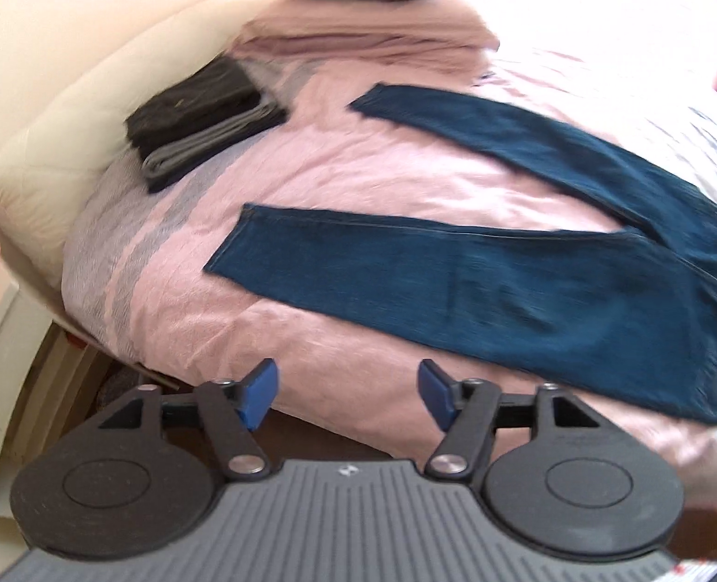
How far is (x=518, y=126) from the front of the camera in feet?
1.758

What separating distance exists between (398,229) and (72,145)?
0.784 m

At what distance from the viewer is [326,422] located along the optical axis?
1.203ft

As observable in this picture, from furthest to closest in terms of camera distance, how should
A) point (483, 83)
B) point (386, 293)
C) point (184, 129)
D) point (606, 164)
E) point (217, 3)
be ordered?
1. point (217, 3)
2. point (483, 83)
3. point (184, 129)
4. point (606, 164)
5. point (386, 293)

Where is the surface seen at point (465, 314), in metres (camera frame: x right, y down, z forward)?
(0.112, 0.025, 0.354)

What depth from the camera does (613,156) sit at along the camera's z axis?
0.457 meters

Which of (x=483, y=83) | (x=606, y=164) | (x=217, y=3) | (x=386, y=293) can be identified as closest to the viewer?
(x=386, y=293)

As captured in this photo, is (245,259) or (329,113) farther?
(329,113)

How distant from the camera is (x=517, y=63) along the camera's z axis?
2.322ft

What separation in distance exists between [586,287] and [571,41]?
3.447 feet

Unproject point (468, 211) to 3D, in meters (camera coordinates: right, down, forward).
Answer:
(0.148, -0.105, 0.439)

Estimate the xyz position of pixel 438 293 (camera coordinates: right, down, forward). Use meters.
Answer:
(0.087, 0.002, 0.371)

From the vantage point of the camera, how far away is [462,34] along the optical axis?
0.610 meters

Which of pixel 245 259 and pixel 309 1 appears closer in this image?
pixel 245 259

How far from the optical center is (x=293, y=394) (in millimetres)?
368

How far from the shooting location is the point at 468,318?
35.1cm

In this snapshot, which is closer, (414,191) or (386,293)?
(386,293)

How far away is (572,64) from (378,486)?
112.2 centimetres

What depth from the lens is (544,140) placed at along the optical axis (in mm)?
514

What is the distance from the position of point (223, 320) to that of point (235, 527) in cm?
38.3

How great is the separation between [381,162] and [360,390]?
0.349m

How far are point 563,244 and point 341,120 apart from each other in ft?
1.540

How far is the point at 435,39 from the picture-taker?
652mm
